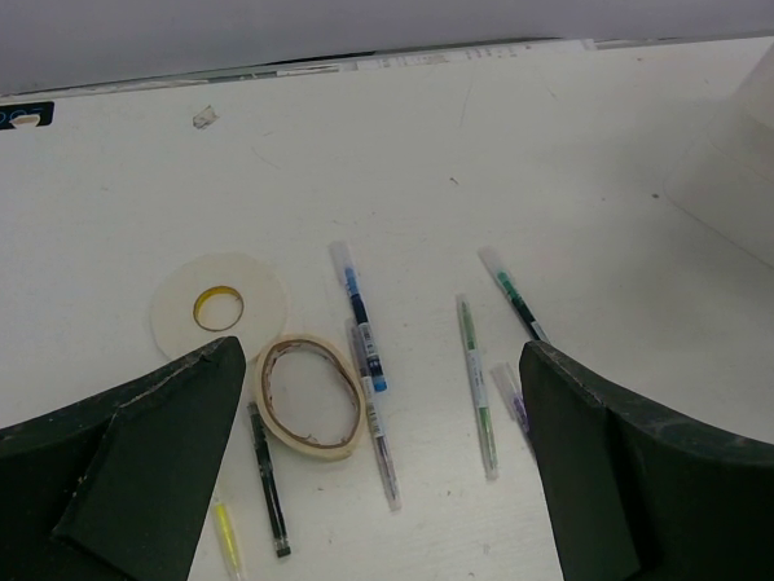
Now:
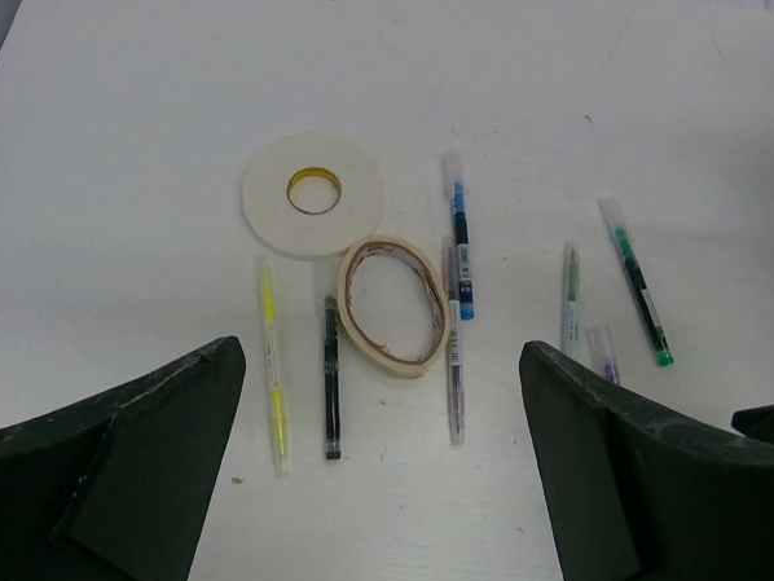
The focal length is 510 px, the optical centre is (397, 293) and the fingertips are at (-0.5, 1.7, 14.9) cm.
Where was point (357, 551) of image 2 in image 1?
out of view
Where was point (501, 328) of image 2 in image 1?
[414, 390]
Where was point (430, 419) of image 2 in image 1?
[366, 493]
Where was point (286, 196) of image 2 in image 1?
[194, 319]
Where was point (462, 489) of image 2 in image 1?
[410, 551]
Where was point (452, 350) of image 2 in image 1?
[373, 423]
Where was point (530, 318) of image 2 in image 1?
[438, 375]
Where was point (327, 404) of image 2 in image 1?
[268, 505]
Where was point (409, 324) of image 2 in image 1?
[329, 409]
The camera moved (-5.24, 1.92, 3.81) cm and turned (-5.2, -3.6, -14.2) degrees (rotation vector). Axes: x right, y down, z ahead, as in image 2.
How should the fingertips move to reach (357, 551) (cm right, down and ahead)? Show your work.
In image 1: out of view, so can't triangulate
Depth by eye ≈ 31.5 cm
Right of the camera ≈ -2.5 cm
Down from the camera ≈ 16.1 cm
Offset = (right, down, depth) − fingertips = (-2.5, 16.1, 31.5) − (-0.5, 1.7, 14.9) = (-2.0, 14.4, 16.6) cm
Between the fingers? no
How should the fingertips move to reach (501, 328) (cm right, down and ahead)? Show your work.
In image 1: (414, 390)
Lens distortion: small
With the camera's turn undone = (414, 390) rotated by (5.2, 3.6, 14.2) degrees = (427, 348)
Disparity in x = 427 − 501 = -74 px
Pixels from centre = 427 − 397 = 30 px
Depth = (focal length × move right − pixels from centre × move ahead) ÷ disparity = (510 × (-5.24) − 30 × 3.81) ÷ (-74) = (-2672.4 − 114.3) ÷ (-74) = -2786.7 ÷ (-74) = 37.7 cm
Right of the camera = (x − centre x) × depth ÷ focal length = (501 − 397) × 37.7 ÷ 510 = 7.7 cm
Down from the camera = (y − centre y) × depth ÷ focal length = (328 − 293) × 37.7 ÷ 510 = 2.6 cm
Offset = (right, down, depth) − fingertips = (7.7, 2.6, 37.7) − (-0.5, 1.7, 14.9) = (8.2, 0.9, 22.8) cm
Between the fingers? no
